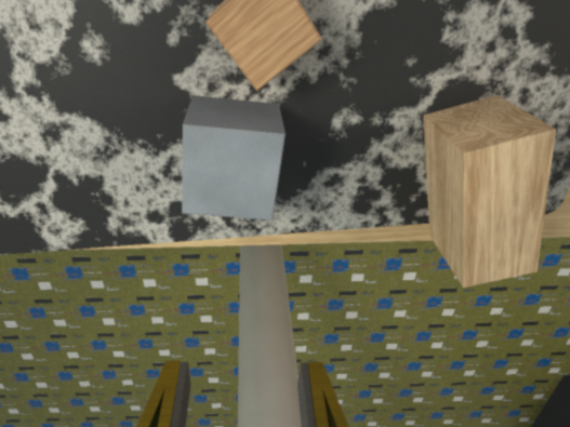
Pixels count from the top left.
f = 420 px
Operator: With 3 in more along my pointing direction, would I still be short of the block at [487, 187]? Reply YES or NO.
Robot: YES
Operator: Is the cube at [232, 157] less than 3.3 in away from the gripper tips or not? Reply YES or NO.
Robot: NO
Operator: If we only count the gripper's forward direction, how far is point [148, 128] from the fingertips?
Robot: 7.8 in
Operator: What lateral offset do the fingertips have to make up to be aligned with the block at [487, 187]?
Robot: right: 5.1 in
Operator: how far left-right is the block at [263, 31] relative to the hand
Robot: right: 0.3 in
Operator: How much approach distance remains between the fingertips and the block at [263, 31]?
Robot: 6.3 in
Operator: How far are the pincers' tips from point [352, 170]?
Robot: 8.5 in
